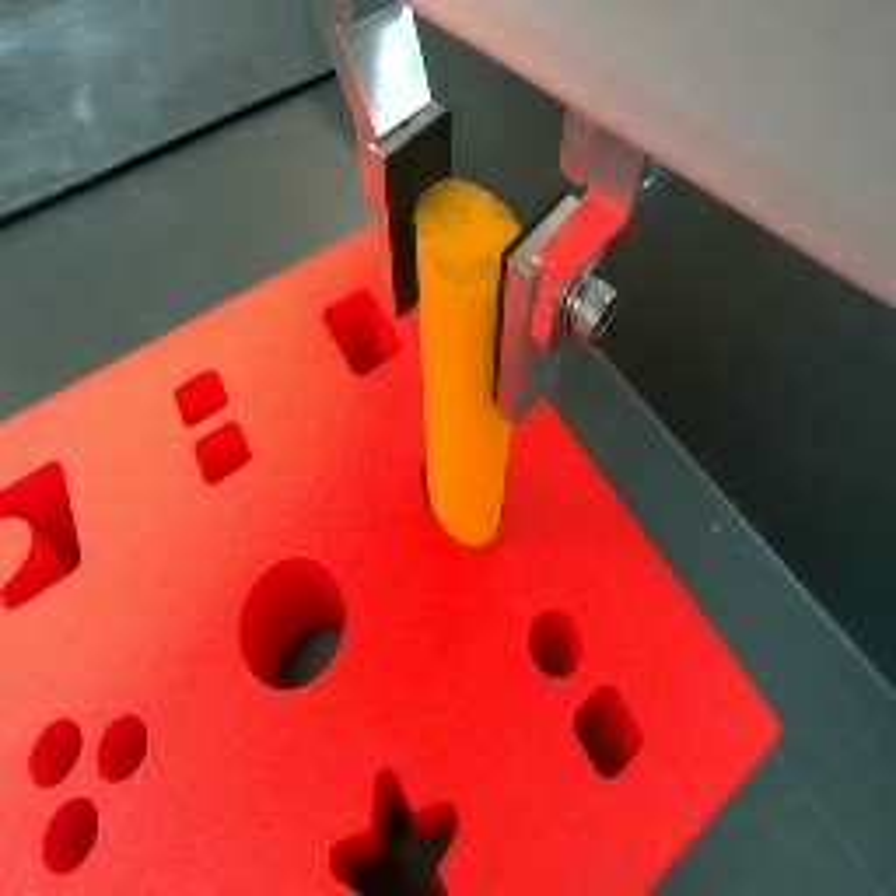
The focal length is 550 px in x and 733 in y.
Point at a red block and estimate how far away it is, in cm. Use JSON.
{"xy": [547, 708], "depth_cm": 17.1}
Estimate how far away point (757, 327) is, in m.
0.233
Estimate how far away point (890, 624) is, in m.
0.217
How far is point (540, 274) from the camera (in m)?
0.108
